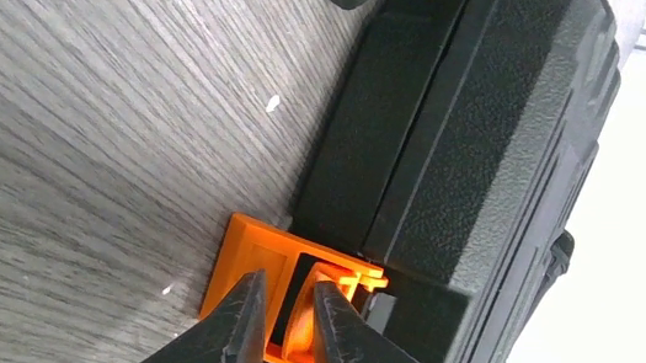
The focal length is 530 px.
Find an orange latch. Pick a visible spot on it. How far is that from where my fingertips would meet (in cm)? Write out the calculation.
Where the fingertips would meet: pixel (287, 291), depth ≈ 14.9 cm
Orange latch: pixel (261, 247), depth ≈ 15.5 cm
Forward = object depth - fingertip depth = 15.5 - 14.9 = 0.6 cm
Right of the fingertips ≈ -0.8 cm
Down from the fingertips ≈ -1.2 cm
Straight-line distance = √(forward² + right² + down²) = √(0.6² + (-0.8)² + (-1.2)²) = 1.6 cm
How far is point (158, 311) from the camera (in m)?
0.15
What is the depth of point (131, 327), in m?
0.14
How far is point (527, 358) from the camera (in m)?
0.62
